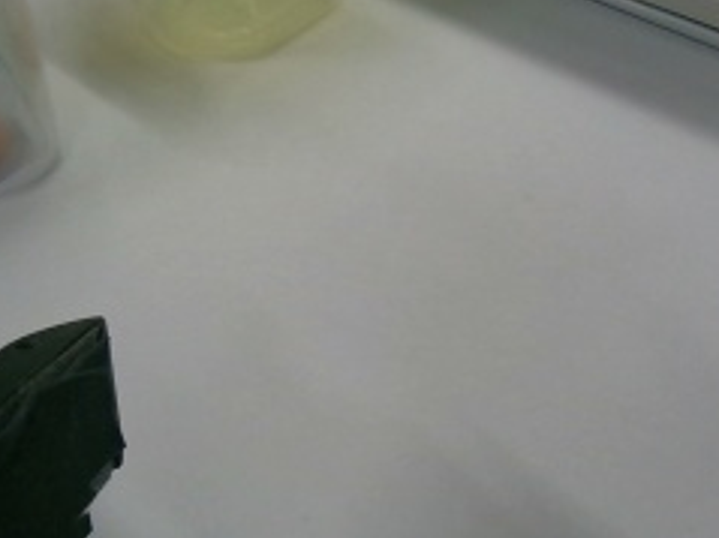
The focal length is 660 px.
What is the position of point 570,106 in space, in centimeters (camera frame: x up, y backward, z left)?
(5.1, -20.8, -6.7)

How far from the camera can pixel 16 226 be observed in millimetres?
200

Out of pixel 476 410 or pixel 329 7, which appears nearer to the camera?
pixel 476 410

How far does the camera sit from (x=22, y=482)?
0.068 m

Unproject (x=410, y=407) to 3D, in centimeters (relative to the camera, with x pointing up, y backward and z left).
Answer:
(-3.3, -15.3, -1.2)

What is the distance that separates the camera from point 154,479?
0.149 meters

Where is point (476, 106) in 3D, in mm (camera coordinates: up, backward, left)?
(52, -212, -38)

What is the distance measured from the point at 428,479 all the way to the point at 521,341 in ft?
0.138

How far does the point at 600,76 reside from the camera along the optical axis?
0.215 meters

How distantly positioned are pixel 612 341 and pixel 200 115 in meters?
0.149

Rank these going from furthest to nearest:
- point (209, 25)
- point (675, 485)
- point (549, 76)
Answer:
point (209, 25)
point (549, 76)
point (675, 485)

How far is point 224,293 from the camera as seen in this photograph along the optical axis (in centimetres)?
17.8

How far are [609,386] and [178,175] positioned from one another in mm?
139

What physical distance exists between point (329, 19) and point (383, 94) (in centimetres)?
4.9

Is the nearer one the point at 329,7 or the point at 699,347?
the point at 699,347

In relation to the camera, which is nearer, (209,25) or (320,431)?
(320,431)

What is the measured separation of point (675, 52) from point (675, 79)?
1.4 cm

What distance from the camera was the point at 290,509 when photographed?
0.142 m

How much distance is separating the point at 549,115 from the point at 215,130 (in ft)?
0.352

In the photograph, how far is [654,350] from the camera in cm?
15.5

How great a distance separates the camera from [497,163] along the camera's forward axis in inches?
7.73

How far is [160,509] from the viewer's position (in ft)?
0.473

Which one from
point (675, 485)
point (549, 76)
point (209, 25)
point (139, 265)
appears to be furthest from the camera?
point (209, 25)
